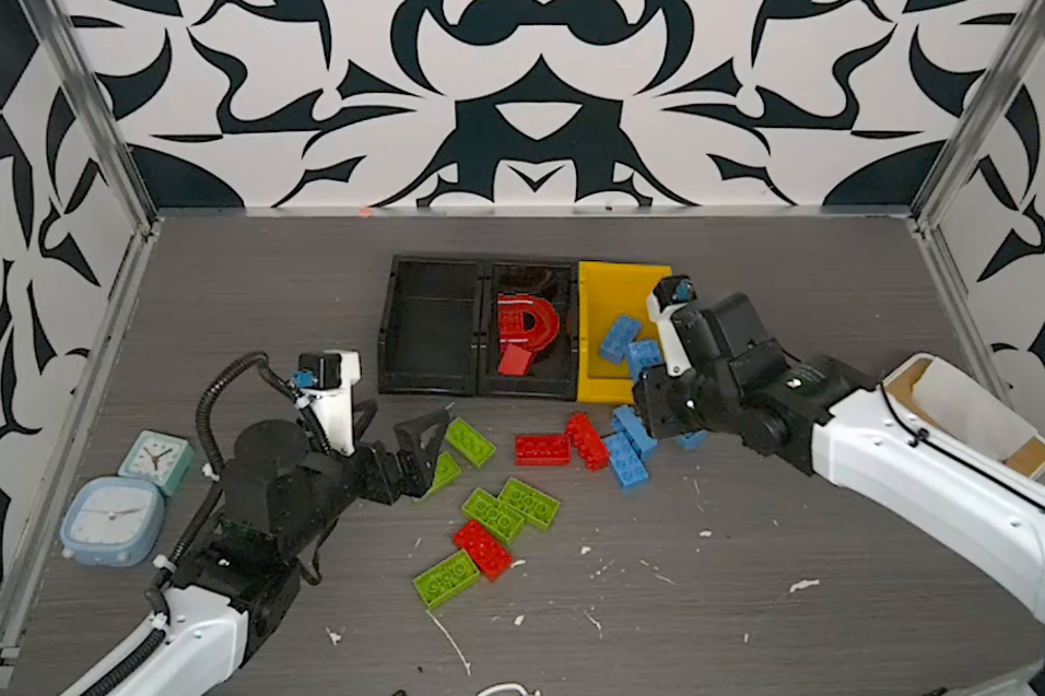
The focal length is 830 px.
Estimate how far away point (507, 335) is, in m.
1.083
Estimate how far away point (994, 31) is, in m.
1.054
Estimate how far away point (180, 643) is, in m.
0.548
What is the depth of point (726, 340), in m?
0.656
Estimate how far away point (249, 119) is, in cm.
114.9
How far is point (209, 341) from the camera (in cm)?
111.2
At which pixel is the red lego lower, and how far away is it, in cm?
(493, 559), 89.8 cm
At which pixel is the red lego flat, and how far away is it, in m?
(532, 450), 0.977 m
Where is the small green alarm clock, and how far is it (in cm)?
(147, 458), 95.3 cm
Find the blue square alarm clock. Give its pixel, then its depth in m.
(106, 521), 0.895 m
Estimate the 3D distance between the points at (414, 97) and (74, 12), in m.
0.433
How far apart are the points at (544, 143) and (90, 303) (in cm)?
68.2
